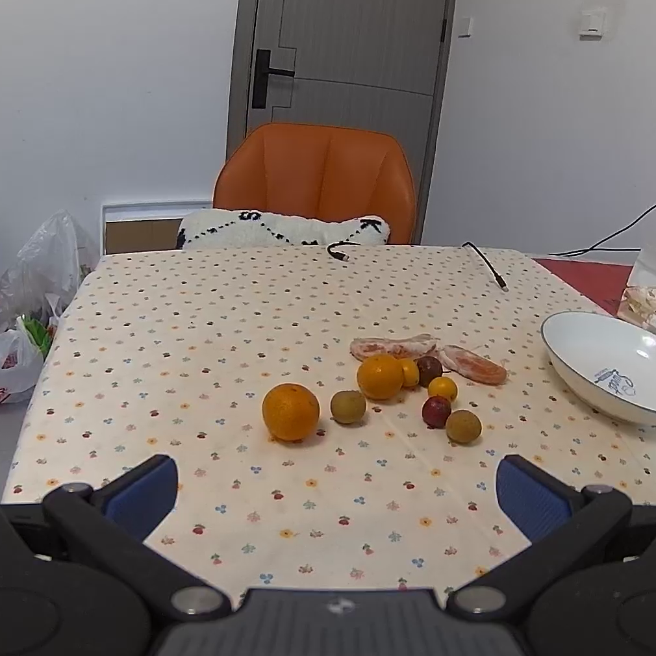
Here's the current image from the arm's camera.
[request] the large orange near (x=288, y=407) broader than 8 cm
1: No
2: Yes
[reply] 1
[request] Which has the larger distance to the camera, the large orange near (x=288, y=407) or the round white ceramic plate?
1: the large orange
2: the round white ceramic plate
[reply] 2
